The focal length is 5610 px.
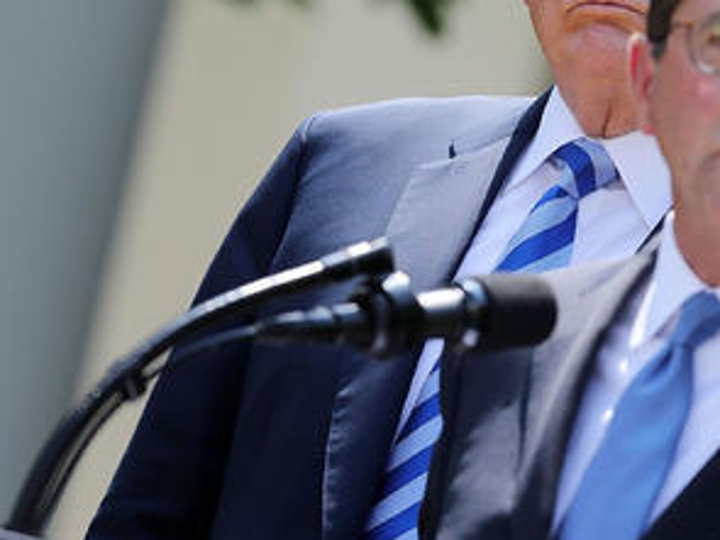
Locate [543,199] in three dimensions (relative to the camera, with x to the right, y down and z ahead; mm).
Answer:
(182, -70, 5587)

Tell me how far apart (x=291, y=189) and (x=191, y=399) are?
300 mm

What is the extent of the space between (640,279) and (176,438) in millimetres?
1060

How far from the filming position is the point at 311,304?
17.8ft

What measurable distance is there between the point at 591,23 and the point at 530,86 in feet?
36.6

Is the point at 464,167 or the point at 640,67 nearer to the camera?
the point at 640,67

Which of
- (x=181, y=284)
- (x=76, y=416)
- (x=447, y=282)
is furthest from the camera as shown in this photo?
(x=181, y=284)

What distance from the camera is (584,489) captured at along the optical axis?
4419mm

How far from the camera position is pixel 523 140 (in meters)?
5.74

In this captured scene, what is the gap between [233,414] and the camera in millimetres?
5708

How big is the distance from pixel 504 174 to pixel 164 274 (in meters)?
10.2

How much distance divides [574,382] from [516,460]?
8cm

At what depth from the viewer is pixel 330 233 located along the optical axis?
565 centimetres

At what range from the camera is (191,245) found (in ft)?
52.0

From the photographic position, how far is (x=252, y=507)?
5442 mm

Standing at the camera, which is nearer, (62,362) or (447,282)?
(447,282)

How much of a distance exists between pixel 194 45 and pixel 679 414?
11554 millimetres

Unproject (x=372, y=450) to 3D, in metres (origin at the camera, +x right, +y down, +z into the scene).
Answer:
(0.01, 0.17, 5.32)

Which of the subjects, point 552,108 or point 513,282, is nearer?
point 513,282

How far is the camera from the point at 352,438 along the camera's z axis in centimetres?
534

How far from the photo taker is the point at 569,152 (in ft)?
18.4

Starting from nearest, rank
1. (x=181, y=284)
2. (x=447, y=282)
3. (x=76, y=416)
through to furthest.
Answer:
(x=76, y=416) → (x=447, y=282) → (x=181, y=284)

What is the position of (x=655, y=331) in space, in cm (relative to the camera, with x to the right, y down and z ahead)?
(24, 5, 457)
